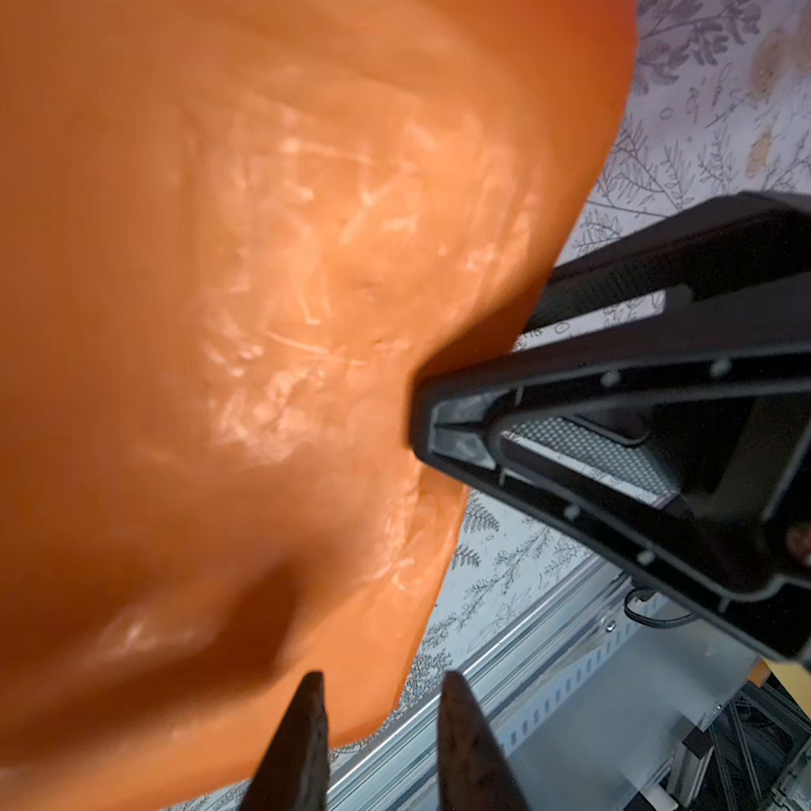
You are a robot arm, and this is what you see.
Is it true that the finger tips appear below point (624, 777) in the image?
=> no
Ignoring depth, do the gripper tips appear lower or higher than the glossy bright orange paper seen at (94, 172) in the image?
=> lower
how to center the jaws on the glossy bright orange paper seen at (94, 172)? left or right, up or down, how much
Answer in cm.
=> 2.6 cm to the left; 8.2 cm up
